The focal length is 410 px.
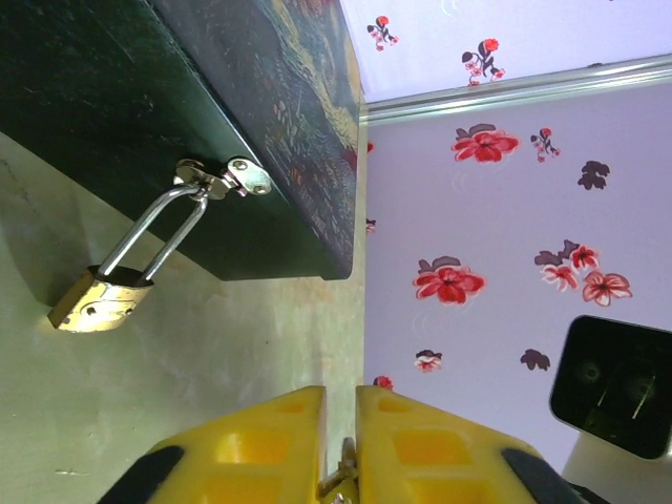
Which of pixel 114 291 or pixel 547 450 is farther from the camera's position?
pixel 547 450

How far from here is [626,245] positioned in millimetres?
662

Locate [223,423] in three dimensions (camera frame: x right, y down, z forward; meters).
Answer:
(-0.020, 0.030, 0.073)

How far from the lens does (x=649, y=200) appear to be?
674 mm

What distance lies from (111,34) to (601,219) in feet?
2.519

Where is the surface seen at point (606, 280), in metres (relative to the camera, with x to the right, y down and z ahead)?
(0.432, 0.047, 0.654)

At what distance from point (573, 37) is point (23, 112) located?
31.51 inches

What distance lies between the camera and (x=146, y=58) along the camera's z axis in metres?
0.107

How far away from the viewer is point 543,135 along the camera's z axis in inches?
29.73

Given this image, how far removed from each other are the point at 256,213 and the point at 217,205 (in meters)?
0.017

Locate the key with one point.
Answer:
(341,478)

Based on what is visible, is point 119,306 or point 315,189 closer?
point 119,306

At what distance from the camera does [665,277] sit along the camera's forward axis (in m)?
0.634

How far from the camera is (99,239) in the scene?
0.589ft

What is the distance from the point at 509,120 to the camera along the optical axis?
30.82 inches

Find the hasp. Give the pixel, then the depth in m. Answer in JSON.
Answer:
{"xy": [227, 180], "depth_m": 0.152}

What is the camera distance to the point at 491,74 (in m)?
0.761

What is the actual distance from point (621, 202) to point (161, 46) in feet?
2.564

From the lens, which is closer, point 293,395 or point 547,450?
point 293,395
